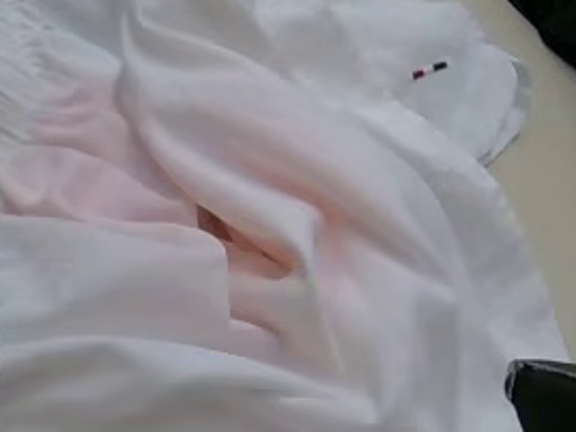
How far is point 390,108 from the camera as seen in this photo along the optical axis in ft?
1.142

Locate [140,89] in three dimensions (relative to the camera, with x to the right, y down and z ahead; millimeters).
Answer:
(-48, -41, 282)

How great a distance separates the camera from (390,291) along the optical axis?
0.849ft

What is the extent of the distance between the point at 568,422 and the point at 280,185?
0.608 feet

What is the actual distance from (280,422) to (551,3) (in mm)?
406

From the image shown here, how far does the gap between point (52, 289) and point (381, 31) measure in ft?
0.877

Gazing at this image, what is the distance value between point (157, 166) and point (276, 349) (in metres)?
0.072

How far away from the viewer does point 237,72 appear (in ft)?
0.954

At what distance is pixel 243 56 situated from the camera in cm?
30.6

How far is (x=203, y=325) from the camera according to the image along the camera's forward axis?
0.234 metres

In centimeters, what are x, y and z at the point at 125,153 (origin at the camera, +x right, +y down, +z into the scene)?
(-5.3, -2.0, 27.9)

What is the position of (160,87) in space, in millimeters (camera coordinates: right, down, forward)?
(-42, -41, 282)

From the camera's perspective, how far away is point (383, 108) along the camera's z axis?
0.347 m

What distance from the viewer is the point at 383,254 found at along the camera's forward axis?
0.266 metres

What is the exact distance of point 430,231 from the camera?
276 mm

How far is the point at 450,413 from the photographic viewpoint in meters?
0.266

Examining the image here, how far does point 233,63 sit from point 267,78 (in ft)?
0.041
